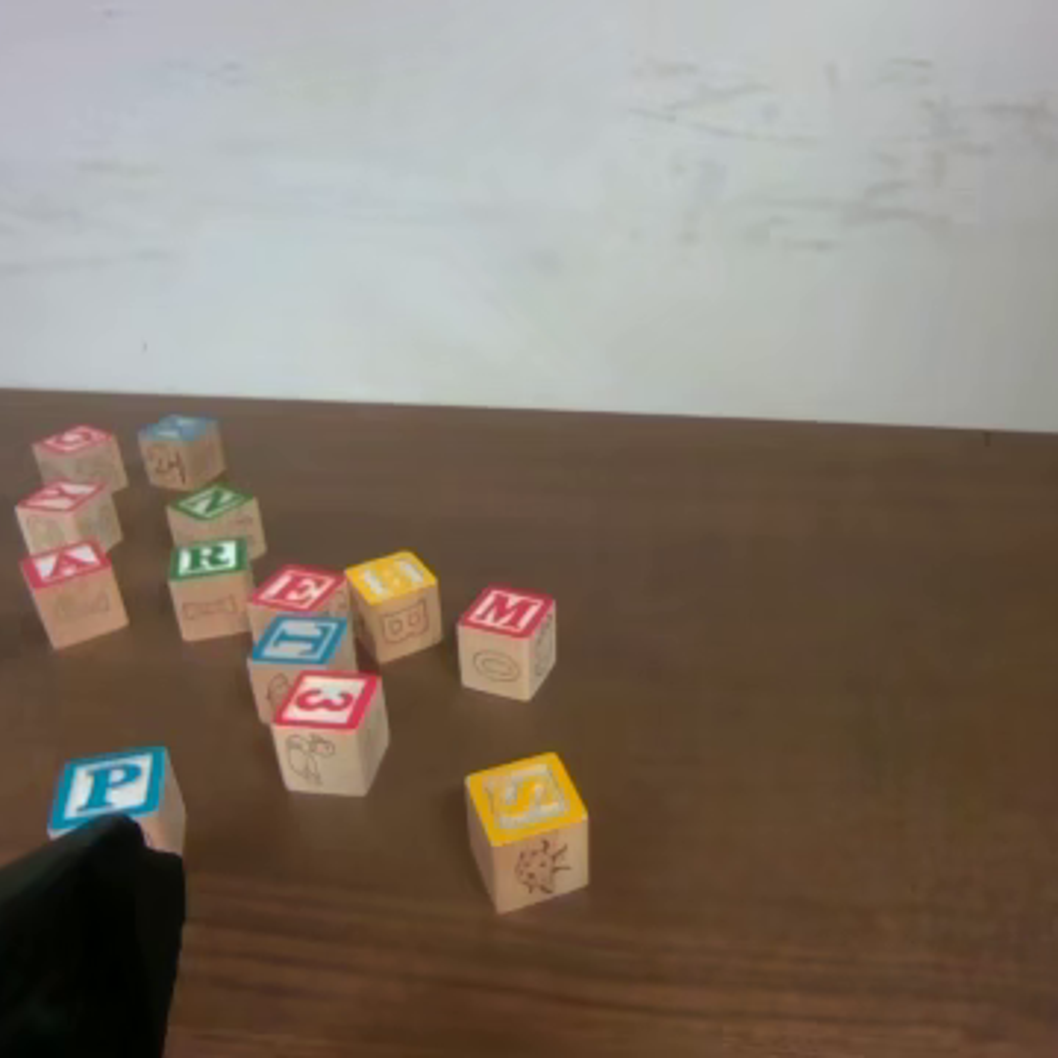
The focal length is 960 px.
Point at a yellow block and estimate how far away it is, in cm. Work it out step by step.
Pixel: (527, 803)
Edges: (480, 812), (572, 784)
Size in the image = √((572 - 480)² + (812 - 784)²) = 96 px
Real size ≈ 2.9 cm
Distance = focal length · real size / size in the image = 960 · 2.9 / 96 = 29.0 cm
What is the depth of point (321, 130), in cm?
55.6
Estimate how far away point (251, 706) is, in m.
0.372
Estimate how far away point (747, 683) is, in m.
0.393
